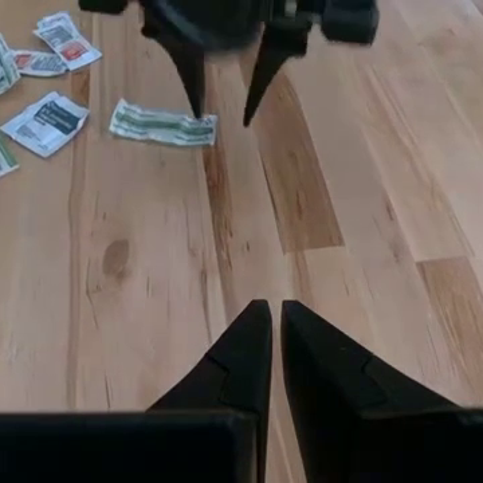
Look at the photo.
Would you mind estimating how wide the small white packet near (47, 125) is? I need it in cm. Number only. 5.3
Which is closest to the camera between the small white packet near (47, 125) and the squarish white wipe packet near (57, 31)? small white packet
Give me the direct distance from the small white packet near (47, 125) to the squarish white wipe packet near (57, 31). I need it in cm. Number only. 12.1
